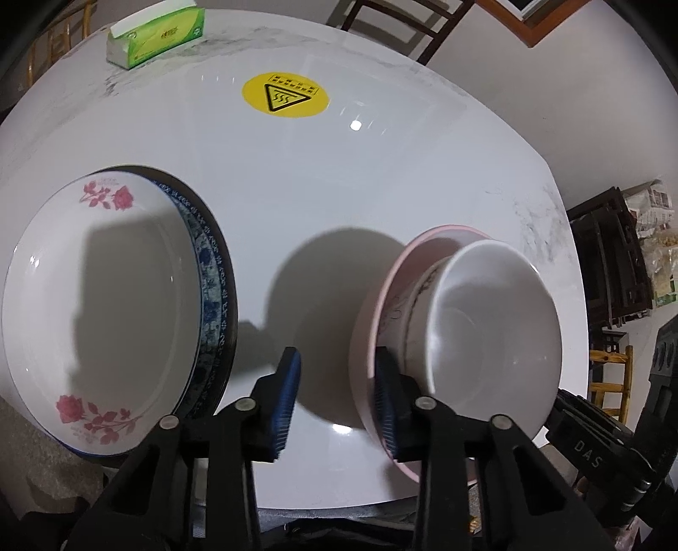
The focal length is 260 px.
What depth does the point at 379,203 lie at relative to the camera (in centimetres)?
22.8

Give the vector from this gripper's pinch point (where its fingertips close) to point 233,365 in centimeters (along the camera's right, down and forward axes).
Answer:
(-6.7, 1.6, 2.4)

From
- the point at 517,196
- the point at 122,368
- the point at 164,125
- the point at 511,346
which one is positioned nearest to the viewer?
the point at 122,368

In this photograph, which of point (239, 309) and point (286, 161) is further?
point (286, 161)

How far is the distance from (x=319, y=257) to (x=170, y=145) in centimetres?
17.1

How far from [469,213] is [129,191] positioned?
334 millimetres

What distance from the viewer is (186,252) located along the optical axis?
122 millimetres

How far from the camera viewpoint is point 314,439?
159mm

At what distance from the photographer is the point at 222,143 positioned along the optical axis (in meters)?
0.19

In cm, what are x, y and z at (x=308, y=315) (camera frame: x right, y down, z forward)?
(-2.1, 1.9, 18.1)

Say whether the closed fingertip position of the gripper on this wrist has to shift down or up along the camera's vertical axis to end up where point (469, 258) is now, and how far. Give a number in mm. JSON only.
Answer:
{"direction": "up", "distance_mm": 51}

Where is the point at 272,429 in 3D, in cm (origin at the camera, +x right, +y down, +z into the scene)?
(-2.0, 4.4, 7.0)

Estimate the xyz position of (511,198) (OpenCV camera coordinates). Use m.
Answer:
(0.282, -0.145, 0.338)

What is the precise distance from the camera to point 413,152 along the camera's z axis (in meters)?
0.27

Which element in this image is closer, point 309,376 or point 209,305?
point 209,305

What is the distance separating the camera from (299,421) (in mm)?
160

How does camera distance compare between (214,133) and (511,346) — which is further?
(214,133)

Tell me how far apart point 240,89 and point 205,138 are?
0.09 m

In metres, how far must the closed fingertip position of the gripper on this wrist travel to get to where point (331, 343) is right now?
0.05

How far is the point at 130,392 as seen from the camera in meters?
0.12

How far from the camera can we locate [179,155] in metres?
0.17

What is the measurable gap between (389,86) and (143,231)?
0.38m

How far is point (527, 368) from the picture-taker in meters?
0.13

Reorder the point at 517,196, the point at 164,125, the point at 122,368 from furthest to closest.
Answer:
the point at 517,196 → the point at 164,125 → the point at 122,368

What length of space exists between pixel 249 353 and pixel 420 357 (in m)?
0.11

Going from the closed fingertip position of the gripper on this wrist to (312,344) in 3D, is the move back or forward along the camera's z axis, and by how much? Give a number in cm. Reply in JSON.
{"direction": "forward", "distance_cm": 4.6}

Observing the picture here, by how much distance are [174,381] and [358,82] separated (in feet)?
1.28
